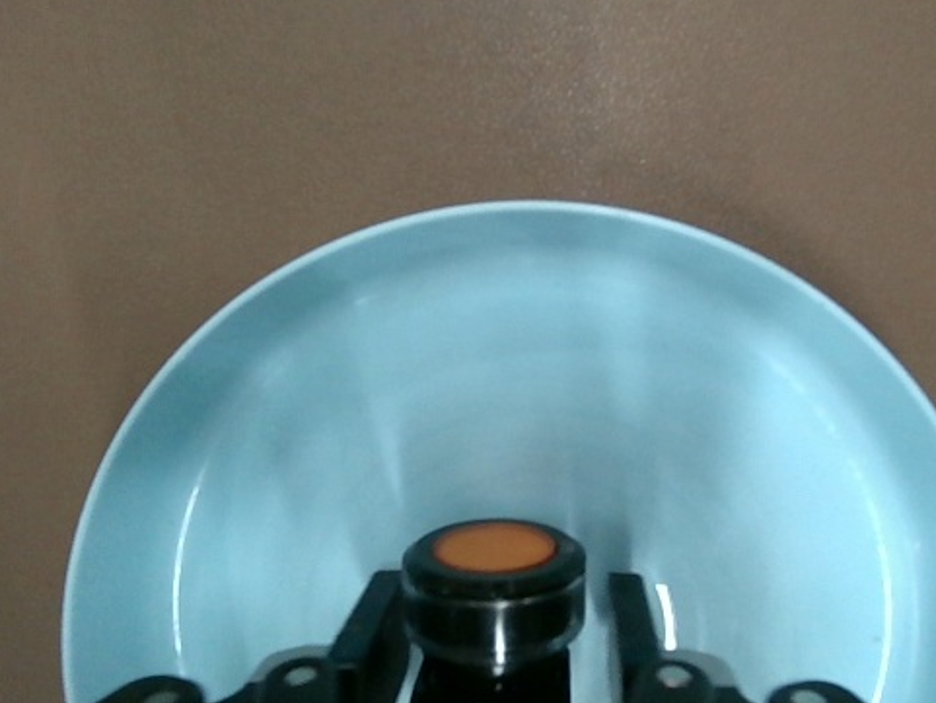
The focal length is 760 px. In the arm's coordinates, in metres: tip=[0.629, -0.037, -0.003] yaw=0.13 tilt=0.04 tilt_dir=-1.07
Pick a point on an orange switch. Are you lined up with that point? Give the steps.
Orange switch: at (493, 661)
Going straight down, the gripper lands at: (505, 640)
Error right in the image ~ 0.000 m
Error up in the image ~ 0.015 m, after correcting for the viewing angle (in raw pixels, the point is below the landing spot)
Image right, in the arm's axes = (cos(yaw), sin(yaw)) = (cos(0.13), sin(0.13)) = (0.992, 0.130)
Image up, in the arm's axes = (-sin(yaw), cos(yaw)) = (-0.130, 0.992)
Move = error right * image right + error up * image up = 0.000 * (0.992, 0.130) + 0.015 * (-0.130, 0.992) = (-0.002, 0.015) m
New position = tip + move = (0.629, -0.037) + (-0.002, 0.015) = (0.627, -0.022) m
Length of the move = sqrt((-0.002)**2 + 0.015**2) = 0.015 m
Lined up (within 0.02 m)? 0.015 < 0.02, so yes
